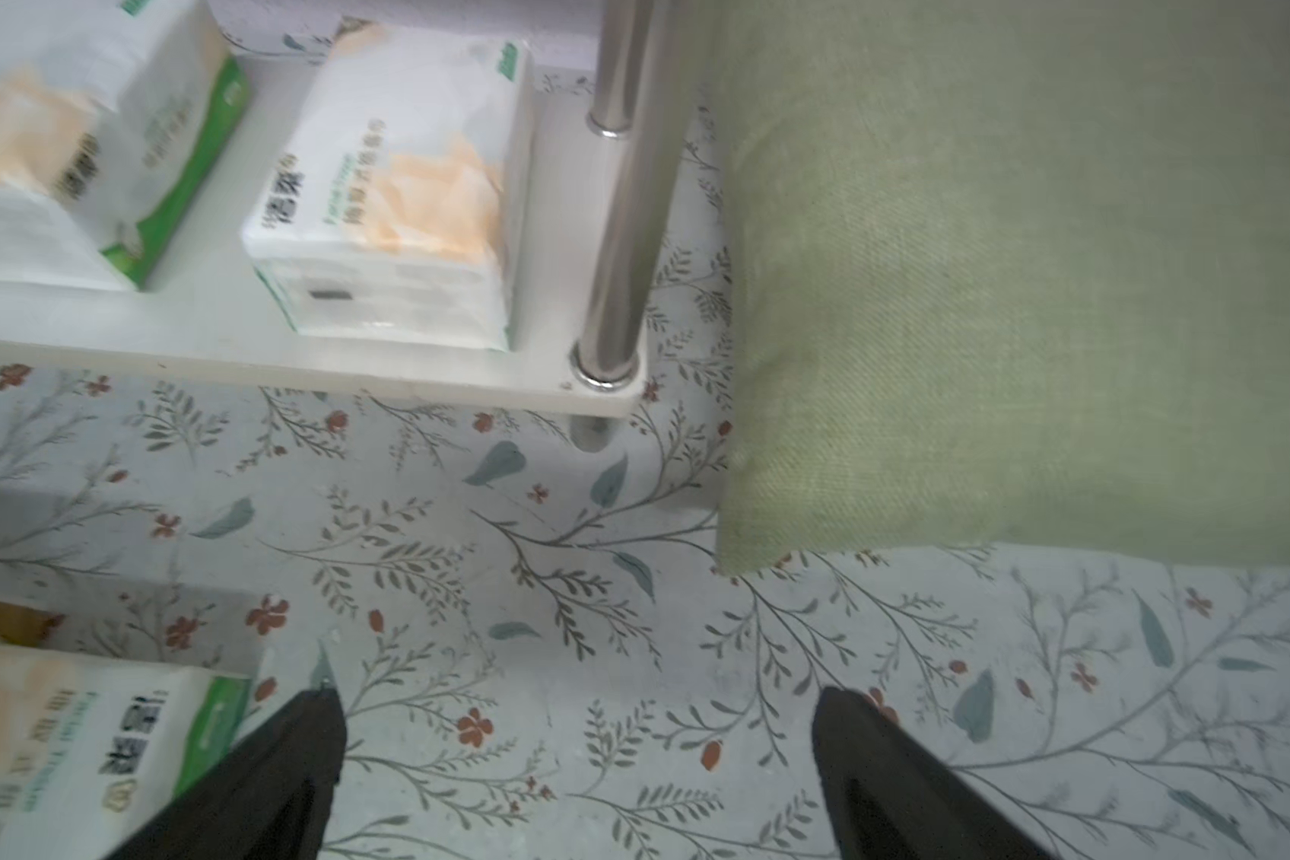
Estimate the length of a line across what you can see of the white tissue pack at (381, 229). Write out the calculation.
Physical size ≈ 12.9 cm
Edges: (369, 338), (406, 28)
Apparent size = √((406 − 369)² + (338 − 28)²) = 312 px
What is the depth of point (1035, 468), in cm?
17.9
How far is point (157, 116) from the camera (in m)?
0.22
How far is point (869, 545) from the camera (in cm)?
19.2
